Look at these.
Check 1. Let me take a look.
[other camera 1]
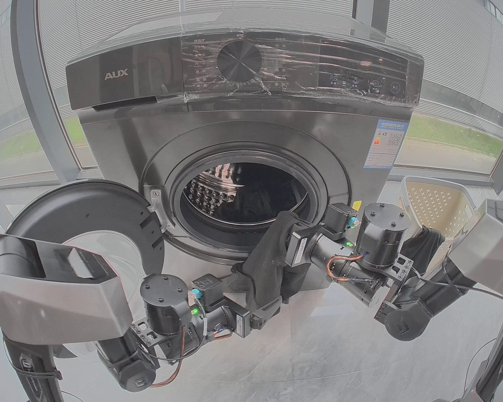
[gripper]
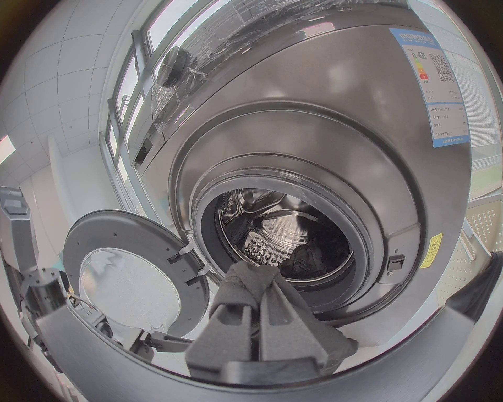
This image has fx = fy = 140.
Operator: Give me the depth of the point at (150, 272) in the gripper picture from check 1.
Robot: 25.3 cm
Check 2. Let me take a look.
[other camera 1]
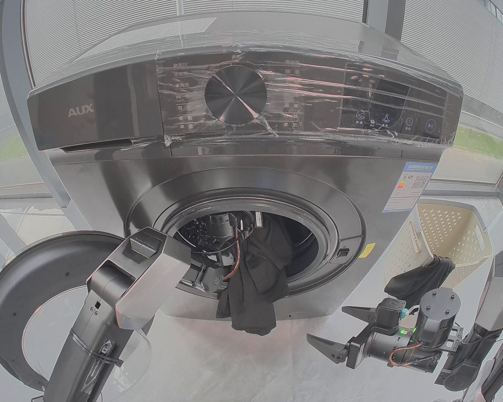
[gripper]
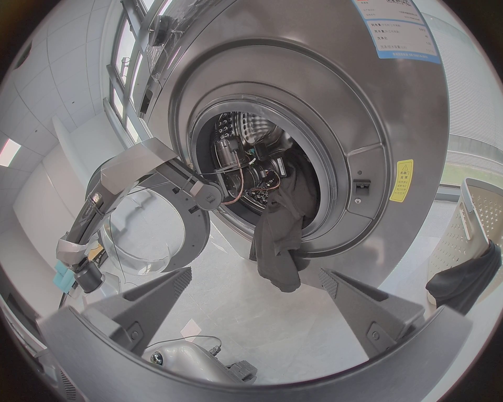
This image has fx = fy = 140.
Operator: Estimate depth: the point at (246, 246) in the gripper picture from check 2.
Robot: 50.1 cm
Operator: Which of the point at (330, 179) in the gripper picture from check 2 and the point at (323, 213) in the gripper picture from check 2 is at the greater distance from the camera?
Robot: the point at (323, 213) in the gripper picture from check 2
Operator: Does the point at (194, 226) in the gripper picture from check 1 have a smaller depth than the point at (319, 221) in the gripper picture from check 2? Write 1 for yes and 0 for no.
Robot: 0
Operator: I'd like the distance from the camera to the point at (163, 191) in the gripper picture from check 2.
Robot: 33.7 cm
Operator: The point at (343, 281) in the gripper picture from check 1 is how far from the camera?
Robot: 20.1 cm
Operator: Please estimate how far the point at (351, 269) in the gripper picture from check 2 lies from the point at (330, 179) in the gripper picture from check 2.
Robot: 22.1 cm
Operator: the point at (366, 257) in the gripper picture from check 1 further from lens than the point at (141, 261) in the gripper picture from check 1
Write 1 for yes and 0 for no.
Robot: 0
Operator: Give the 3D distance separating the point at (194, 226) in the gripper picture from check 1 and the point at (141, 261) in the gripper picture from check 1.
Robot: 16.4 cm
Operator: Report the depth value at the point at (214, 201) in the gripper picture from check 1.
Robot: 22.8 cm
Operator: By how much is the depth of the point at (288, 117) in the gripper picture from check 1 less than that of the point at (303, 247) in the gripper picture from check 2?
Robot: 20.2 cm
